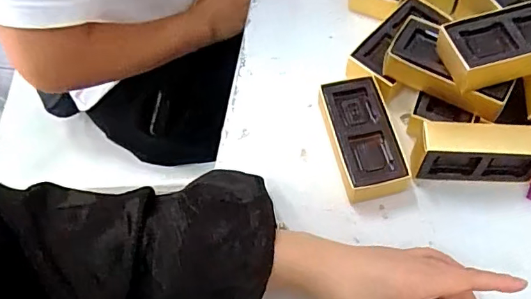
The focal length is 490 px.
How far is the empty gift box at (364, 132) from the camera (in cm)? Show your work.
Endpoints: (343, 79), (381, 198)
Actual span ~ 11.5 cm
Apparent span = sqrt((381 - 343)**2 + (198 - 79)**2) = 125 px
Distance = focal length * actual span / apparent span = 490 * 11.5 / 125 = 45.1 cm
